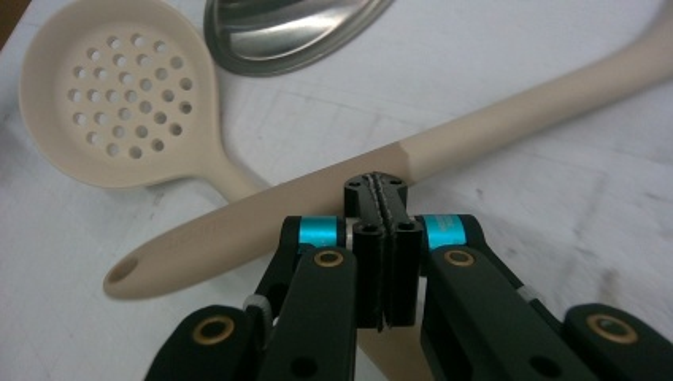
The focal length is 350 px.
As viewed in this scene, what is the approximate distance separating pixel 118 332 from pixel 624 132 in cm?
22.6

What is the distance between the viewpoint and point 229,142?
178 mm

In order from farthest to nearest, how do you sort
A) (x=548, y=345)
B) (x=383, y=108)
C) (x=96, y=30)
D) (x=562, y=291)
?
(x=96, y=30)
(x=383, y=108)
(x=562, y=291)
(x=548, y=345)

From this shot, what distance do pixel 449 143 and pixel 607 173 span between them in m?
0.04

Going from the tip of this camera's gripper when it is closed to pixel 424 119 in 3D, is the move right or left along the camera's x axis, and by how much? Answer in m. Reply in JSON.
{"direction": "right", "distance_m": 0.025}

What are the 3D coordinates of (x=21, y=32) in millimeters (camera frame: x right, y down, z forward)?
(-365, -182, 398)

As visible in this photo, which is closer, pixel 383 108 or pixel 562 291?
pixel 562 291

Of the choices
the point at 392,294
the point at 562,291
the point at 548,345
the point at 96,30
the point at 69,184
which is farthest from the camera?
the point at 69,184

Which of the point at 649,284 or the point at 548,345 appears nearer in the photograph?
the point at 548,345

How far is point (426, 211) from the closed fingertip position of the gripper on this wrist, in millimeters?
24

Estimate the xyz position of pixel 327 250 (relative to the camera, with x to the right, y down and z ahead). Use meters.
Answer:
(-0.002, 0.013, 0.072)

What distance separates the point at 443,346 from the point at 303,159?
102 millimetres

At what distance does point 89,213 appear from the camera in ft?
0.71

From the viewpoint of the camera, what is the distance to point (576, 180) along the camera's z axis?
103mm

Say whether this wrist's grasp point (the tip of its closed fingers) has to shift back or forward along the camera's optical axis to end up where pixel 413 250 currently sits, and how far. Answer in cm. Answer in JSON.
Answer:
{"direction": "back", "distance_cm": 3.8}

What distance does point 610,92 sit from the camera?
103 mm

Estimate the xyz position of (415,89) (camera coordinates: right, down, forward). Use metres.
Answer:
(0.031, -0.040, 0.138)

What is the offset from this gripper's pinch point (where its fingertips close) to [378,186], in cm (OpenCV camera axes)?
(0.2, -0.7, -2.0)

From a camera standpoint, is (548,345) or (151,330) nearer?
(548,345)

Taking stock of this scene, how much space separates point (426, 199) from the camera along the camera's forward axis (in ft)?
0.40

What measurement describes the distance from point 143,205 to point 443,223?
175 mm

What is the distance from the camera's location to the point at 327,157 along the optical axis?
0.483 ft

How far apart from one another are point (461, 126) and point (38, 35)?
0.703 feet

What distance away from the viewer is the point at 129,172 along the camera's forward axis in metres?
0.18

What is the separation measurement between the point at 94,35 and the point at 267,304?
199mm

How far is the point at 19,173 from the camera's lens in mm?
284

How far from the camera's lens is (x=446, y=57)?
0.446 feet
